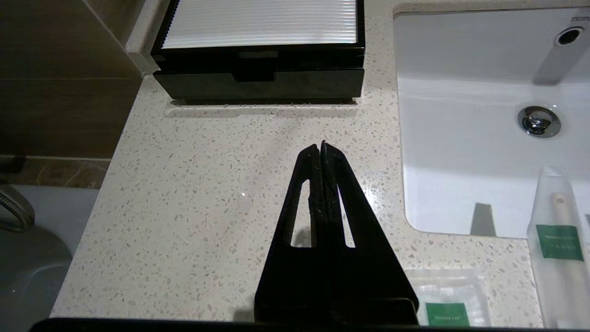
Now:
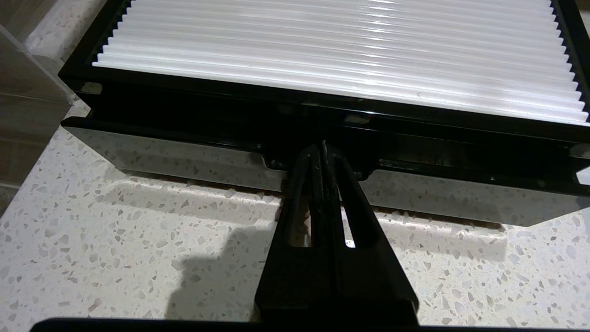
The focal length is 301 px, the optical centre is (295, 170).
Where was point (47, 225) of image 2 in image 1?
[143, 129]
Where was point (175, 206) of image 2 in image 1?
[200, 114]
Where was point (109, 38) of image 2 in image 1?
[166, 36]
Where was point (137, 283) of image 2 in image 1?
[188, 146]
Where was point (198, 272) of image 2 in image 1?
[214, 138]
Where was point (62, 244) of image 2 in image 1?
[152, 136]
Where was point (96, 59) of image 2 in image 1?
[162, 46]
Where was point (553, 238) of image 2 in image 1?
[380, 104]
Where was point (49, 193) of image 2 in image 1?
[141, 117]
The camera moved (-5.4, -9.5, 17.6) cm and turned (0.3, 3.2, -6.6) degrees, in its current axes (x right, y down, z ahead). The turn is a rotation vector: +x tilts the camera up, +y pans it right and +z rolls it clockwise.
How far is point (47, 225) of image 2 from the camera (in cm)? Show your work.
Same point in image 1: (143, 129)
Lens distortion: small
Without the rotation = (143, 129) rotated by (-0.3, -3.2, 6.6) degrees = (127, 111)
Parallax in y = 111 - 225 = -114 px
Pixels from centre = 111 - 170 = -59 px
Depth = (focal length · move down - pixels from centre · move ahead) / parallax = (301 · (-9.5) - (-59) · 17.6) / (-114) = (-2859.5 - (-1038.4)) / (-114) = -1821.1 / (-114) = 16.0 cm
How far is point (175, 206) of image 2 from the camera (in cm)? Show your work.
Same point in image 1: (200, 114)
Lens distortion: small
Without the rotation = (200, 114) rotated by (-0.3, -3.2, 6.6) degrees = (188, 103)
Parallax in y = 103 - 206 = -103 px
Pixels from centre = 103 - 170 = -67 px
Depth = (focal length · move down - pixels from centre · move ahead) / parallax = (301 · (-9.5) - (-67) · 17.6) / (-103) = (-2859.5 - (-1179.2)) / (-103) = -1680.3 / (-103) = 16.3 cm
